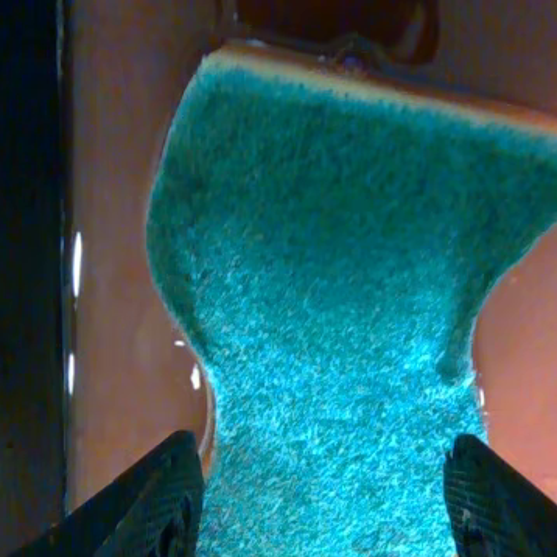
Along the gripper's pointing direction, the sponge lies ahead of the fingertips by 1.3 centimetres.
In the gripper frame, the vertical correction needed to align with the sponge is 3.4 centimetres up.
